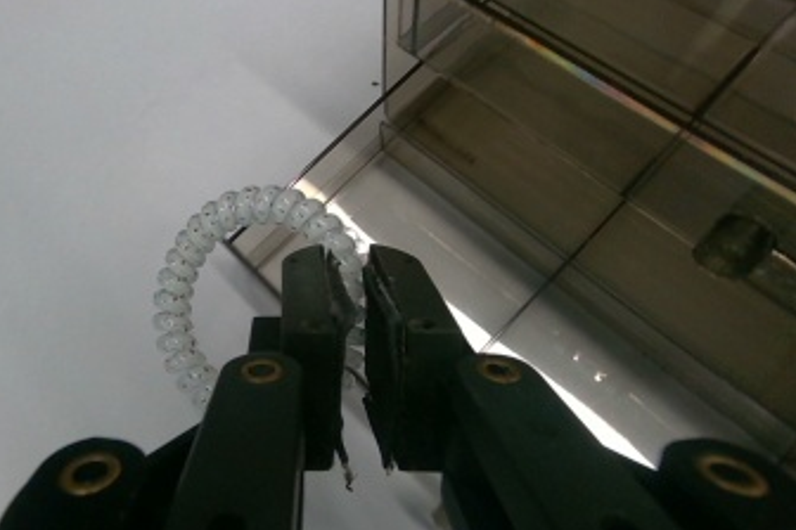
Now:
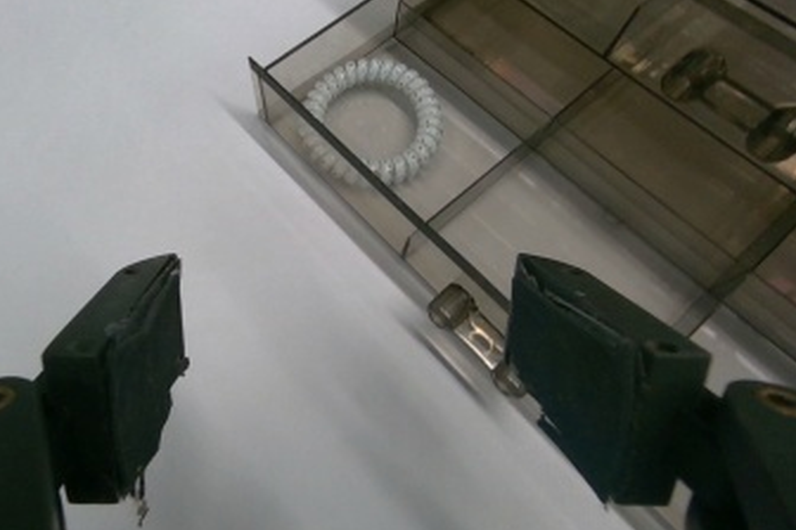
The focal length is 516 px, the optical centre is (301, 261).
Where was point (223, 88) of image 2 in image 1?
hidden
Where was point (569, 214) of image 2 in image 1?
[596, 360]
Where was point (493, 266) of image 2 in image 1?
hidden
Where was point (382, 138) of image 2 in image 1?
hidden
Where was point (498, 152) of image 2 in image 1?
[508, 285]
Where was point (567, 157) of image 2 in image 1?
[590, 286]
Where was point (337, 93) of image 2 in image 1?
hidden
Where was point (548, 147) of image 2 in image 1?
[566, 276]
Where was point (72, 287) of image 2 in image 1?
hidden
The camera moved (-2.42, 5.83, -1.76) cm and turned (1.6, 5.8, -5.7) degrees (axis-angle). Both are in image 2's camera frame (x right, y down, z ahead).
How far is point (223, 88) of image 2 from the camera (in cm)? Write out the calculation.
Match in image 1: hidden, so can't triangulate
Estimated depth ≈ 20.3 cm
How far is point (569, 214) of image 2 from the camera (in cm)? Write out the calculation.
Match in image 1: (596, 360)
Lens distortion: small
With the camera's turn undone = (596, 360) rotated by (-1.6, -5.8, 5.7) degrees = (521, 395)
Disparity in y = 395 - 214 = 181 px
Pixels from centre = 395 - 261 = 134 px
Depth = (focal length · move down - pixels from centre · move ahead) / disparity = (516 · 5.83 - 134 · (-1.76)) / 181 = (3008.28 - (-235.84)) / 181 = 3244.12 / 181 = 17.9 cm
